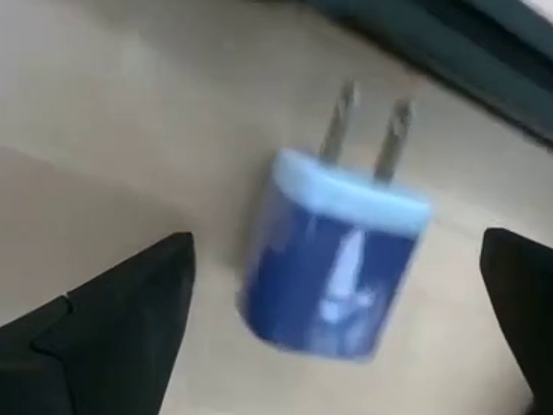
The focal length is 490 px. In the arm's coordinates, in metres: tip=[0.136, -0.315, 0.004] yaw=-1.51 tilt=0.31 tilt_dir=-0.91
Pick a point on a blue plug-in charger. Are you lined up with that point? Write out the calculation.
Blue plug-in charger: at (344, 221)
Going straight down, the gripper lands at: (351, 257)
Gap right in the image ≈ -0.009 m
Gap up in the image ≈ 0.015 m
Image right, in the arm's axes = (cos(yaw), sin(yaw)) = (cos(-1.51), sin(-1.51)) = (0.061, -0.998)
Image up, in the arm's axes = (-sin(yaw), cos(yaw)) = (0.998, 0.061)
Move = gap right × image right + gap up × image up = -0.009 × (0.061, -0.998) + 0.015 × (0.998, 0.061) = (0.014, 0.010) m
Target = tip + move = (0.136, -0.315) + (0.014, 0.010) = (0.150, -0.305) m
Length of the move = √(0.014² + 0.010²) = 0.017 m
Lined up (within 0.02 m)? 0.017 < 0.02, so yes
